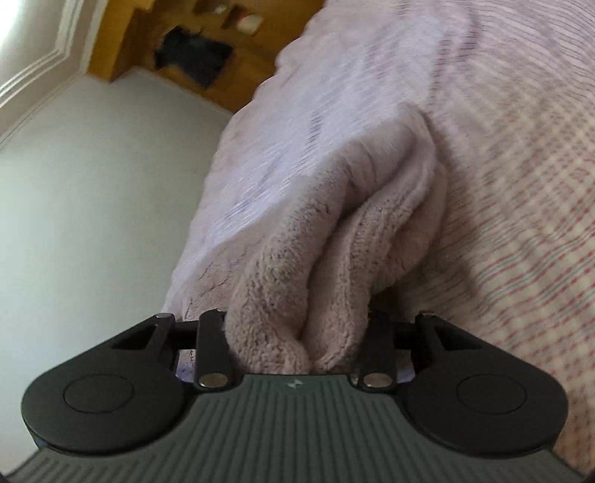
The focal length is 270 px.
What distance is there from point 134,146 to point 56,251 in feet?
4.852

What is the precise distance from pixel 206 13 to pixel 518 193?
3.884 m

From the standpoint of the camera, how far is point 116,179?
7.671ft

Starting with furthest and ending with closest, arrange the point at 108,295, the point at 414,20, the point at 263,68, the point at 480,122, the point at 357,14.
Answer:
the point at 263,68, the point at 108,295, the point at 357,14, the point at 414,20, the point at 480,122

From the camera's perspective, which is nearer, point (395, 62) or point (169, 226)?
point (395, 62)

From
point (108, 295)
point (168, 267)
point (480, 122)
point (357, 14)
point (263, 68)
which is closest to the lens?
point (480, 122)

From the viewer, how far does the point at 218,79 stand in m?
3.379

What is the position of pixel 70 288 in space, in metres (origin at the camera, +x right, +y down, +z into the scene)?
(-1.807, 0.416, 1.669)

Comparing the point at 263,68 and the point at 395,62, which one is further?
the point at 263,68

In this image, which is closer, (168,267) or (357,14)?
(357,14)

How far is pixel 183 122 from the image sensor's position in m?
3.247

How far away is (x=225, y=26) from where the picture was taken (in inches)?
105.52

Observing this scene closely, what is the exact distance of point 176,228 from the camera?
259.8 cm

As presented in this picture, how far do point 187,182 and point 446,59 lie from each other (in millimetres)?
3067

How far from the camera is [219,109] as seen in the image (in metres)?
3.860

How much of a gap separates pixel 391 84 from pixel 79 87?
394.0cm

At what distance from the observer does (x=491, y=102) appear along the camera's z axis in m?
0.141

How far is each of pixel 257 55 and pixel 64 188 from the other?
275.8 centimetres

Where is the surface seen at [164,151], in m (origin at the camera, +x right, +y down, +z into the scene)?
(-1.519, -0.985, 2.872)

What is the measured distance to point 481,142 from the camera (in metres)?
0.144

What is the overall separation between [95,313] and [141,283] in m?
0.510

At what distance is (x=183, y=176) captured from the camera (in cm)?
291.3

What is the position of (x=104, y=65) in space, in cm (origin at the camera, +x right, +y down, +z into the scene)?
(-249.6, -222.9, 246.3)
